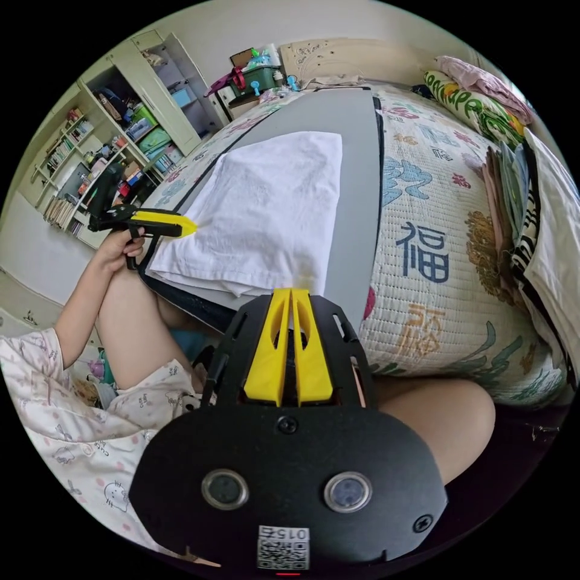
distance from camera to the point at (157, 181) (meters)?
Approx. 1.7 metres.
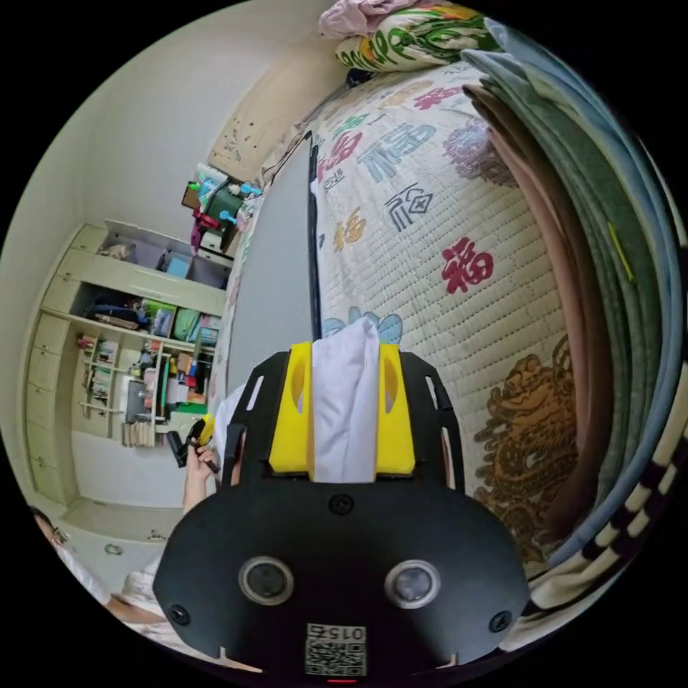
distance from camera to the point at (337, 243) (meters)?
Approx. 0.3 metres.
